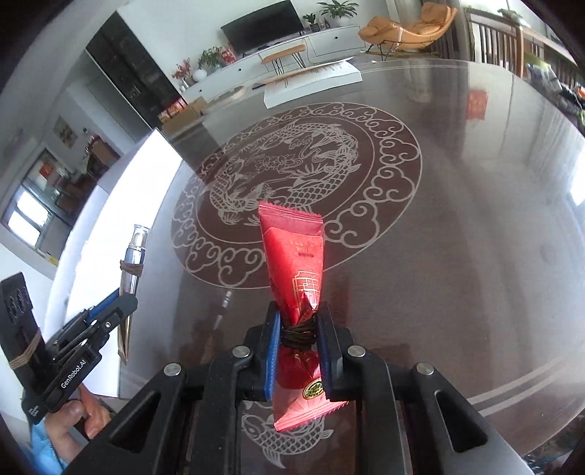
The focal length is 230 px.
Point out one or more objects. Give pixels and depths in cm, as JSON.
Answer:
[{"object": "glossy table", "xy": [457, 219], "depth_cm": 16.0}, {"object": "red foil packet", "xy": [294, 256], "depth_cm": 12.2}]

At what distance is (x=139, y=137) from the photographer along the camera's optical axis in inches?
126.81

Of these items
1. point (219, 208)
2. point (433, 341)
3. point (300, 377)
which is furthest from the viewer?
point (219, 208)

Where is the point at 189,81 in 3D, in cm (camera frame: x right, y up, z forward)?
(-143.7, 230.4, 214.7)

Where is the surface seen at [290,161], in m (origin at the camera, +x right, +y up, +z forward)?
(-0.007, 0.115, 0.274)

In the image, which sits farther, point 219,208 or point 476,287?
point 219,208

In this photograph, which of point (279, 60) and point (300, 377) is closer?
point (300, 377)

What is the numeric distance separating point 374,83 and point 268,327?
1.473ft

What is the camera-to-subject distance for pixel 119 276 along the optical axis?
263 mm

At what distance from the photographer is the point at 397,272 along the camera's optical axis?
163 millimetres

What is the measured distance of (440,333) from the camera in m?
0.128

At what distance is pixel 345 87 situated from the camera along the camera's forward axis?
34.1 centimetres

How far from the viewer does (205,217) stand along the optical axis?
0.284 m

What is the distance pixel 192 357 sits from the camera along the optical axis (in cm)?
19.0

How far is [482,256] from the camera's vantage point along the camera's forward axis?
137 millimetres

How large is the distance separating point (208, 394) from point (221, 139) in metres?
0.451

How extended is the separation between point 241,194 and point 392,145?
0.644ft

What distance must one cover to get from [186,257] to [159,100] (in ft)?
11.530
